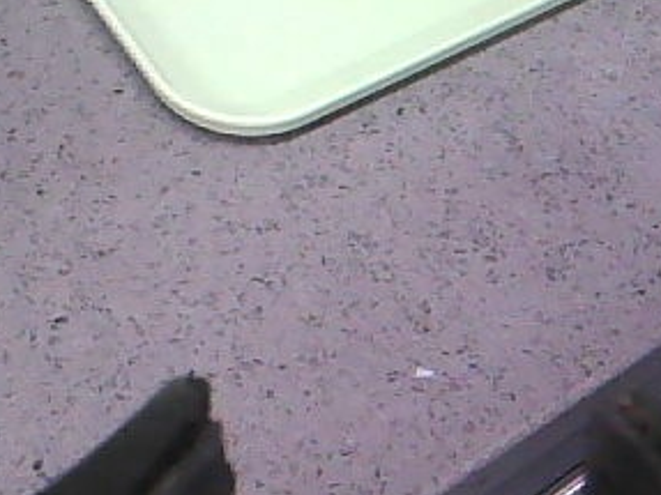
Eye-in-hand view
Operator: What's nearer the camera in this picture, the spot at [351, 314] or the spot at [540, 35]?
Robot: the spot at [351, 314]
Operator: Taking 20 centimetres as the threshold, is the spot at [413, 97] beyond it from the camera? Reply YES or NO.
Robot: YES
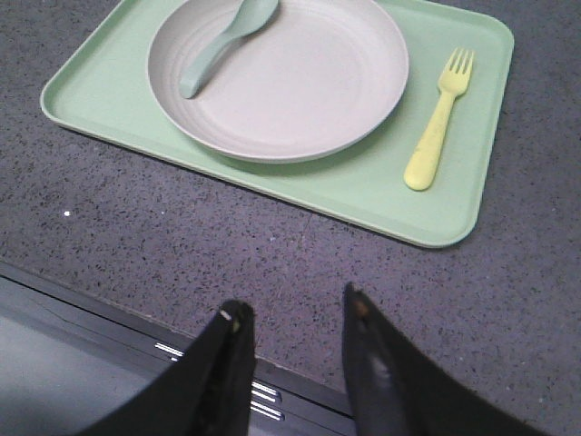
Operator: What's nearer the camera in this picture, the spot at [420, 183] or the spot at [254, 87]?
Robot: the spot at [420, 183]
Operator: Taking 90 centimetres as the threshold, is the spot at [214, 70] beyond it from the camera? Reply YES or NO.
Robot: NO
